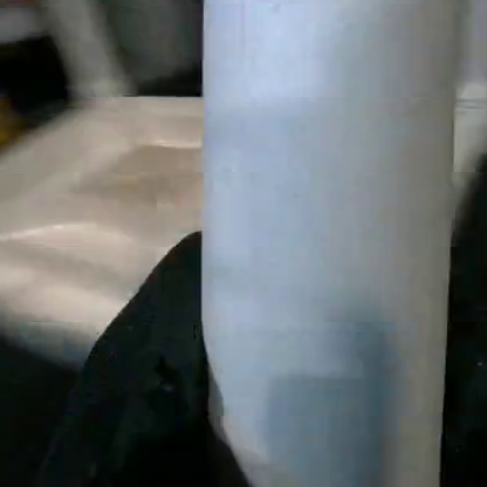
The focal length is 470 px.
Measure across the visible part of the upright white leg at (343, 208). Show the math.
Physical span ≈ 3.9 cm
Endpoints: (204, 208), (452, 209)
Apparent span = √((452 - 204)² + (209 - 208)²) = 248 px
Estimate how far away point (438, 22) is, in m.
0.07
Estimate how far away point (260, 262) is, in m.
0.07
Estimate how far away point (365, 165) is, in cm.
6.3
